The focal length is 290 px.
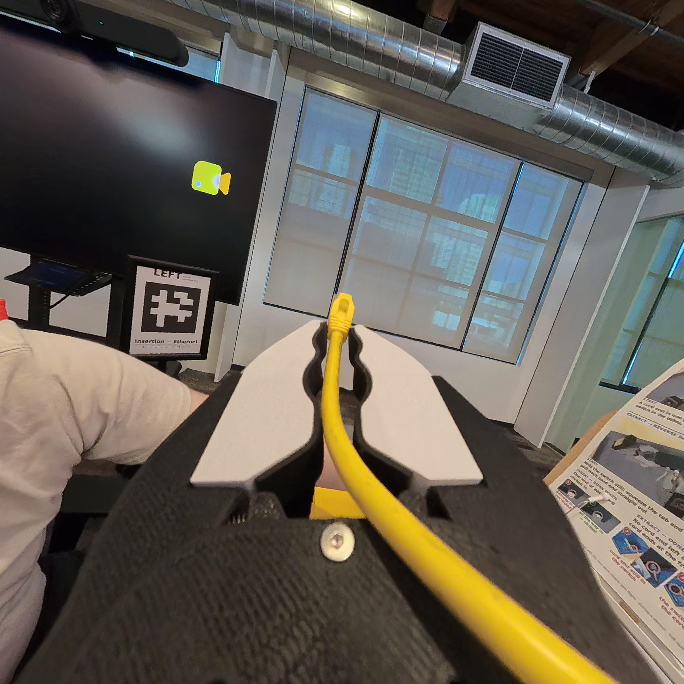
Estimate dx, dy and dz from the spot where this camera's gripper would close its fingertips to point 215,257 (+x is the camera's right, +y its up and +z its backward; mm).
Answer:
(-635, 417, -1298)

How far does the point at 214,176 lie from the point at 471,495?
5.458 feet

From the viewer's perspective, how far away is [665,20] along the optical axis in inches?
67.69

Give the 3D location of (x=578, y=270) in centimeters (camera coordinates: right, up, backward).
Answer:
(252.0, 76.3, -306.4)

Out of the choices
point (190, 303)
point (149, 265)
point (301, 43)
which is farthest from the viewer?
point (301, 43)

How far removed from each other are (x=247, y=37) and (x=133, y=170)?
179.6cm

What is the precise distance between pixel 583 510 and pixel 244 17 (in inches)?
119.18

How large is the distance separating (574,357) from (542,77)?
2369 mm

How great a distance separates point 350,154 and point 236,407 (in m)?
3.27

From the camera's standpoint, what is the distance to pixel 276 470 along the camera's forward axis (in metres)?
0.07

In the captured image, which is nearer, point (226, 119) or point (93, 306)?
point (226, 119)

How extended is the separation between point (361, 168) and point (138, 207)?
7.035ft

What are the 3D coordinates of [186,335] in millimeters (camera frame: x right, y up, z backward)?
(-510, 20, -941)

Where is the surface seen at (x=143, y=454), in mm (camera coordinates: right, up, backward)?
(-268, -152, -388)

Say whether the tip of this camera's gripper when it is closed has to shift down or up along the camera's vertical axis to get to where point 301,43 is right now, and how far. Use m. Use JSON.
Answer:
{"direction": "up", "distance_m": 2.077}

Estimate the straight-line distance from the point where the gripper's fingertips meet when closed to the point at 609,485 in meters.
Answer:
0.50

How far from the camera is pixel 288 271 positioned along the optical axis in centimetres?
296.6

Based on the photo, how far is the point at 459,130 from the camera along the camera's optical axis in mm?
2727

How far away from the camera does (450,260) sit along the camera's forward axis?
310.0 centimetres

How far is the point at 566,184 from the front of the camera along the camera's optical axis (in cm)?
299.7

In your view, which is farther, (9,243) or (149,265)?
(9,243)

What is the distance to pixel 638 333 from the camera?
11.243 feet

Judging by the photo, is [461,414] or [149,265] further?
[149,265]

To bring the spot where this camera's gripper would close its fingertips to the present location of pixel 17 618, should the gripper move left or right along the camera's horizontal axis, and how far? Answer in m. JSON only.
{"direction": "left", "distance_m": 0.365}

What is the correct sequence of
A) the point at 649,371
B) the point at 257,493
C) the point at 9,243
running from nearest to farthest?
the point at 257,493
the point at 9,243
the point at 649,371

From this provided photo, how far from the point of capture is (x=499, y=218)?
303.5cm

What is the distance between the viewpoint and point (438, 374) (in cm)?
325.2
